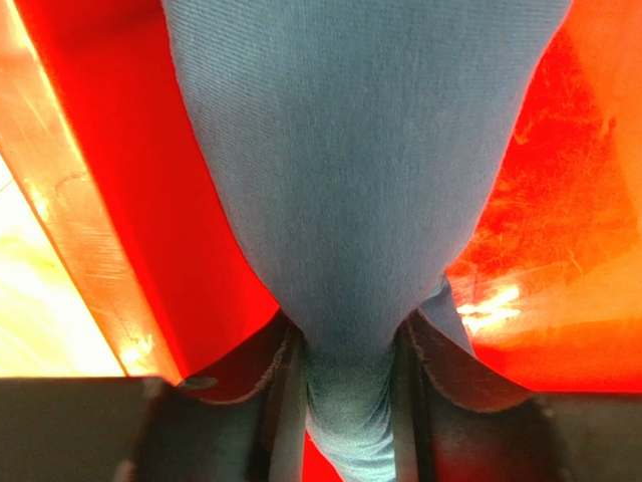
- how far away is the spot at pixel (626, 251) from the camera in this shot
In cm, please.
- About 17.2 centimeters.
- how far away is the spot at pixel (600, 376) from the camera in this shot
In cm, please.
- About 21.7 centimeters.
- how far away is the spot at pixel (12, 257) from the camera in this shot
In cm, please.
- About 17.6 centimeters.
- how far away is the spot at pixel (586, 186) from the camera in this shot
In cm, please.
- About 15.5 centimeters.
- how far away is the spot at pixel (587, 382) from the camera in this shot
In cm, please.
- About 21.9 centimeters.
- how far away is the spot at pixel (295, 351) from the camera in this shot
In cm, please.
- About 9.9 centimeters.
